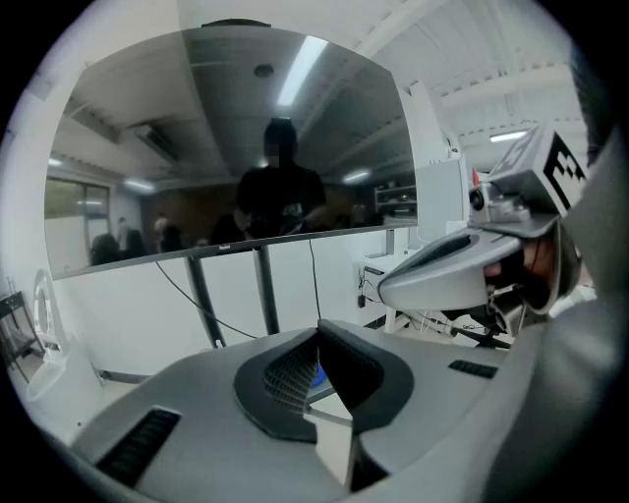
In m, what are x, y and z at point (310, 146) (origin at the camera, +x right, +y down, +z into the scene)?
(-0.011, -0.223, 0.281)

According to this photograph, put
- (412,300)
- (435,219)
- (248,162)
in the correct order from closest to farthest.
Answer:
(412,300), (248,162), (435,219)

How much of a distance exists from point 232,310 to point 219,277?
0.683 ft

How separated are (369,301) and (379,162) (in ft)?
3.379

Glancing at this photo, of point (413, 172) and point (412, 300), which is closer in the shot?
point (412, 300)

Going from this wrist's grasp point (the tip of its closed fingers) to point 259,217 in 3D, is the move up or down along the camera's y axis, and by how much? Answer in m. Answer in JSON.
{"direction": "up", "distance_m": 0.115}

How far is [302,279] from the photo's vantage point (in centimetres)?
87.9

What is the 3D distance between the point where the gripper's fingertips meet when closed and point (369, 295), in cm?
110.1

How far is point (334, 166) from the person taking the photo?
1.018 ft

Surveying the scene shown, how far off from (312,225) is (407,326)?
1495 millimetres

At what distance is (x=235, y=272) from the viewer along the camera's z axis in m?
0.721

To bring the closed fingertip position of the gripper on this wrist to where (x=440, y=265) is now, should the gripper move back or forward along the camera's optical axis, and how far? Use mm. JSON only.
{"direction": "back", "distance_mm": 40}

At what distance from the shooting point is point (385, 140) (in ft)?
1.162

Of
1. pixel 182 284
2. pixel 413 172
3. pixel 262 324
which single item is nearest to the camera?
pixel 413 172

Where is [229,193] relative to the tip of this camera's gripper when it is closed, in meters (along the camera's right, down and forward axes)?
(-0.165, -0.158, 0.129)

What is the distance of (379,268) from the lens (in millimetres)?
818

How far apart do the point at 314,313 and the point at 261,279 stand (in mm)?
665

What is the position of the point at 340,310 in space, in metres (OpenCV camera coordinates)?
(0.189, 0.452, 1.038)

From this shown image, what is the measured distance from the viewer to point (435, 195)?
0.970 m

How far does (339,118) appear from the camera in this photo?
0.292 metres

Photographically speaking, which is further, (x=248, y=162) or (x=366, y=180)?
(x=366, y=180)

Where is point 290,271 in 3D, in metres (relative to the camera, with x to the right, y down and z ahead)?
(-0.141, 0.125, 0.839)

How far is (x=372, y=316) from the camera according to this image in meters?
1.178

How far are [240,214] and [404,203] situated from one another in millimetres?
461

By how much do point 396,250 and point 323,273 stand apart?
0.667 metres

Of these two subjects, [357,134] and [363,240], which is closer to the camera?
[357,134]

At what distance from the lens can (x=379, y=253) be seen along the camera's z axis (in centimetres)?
108.8
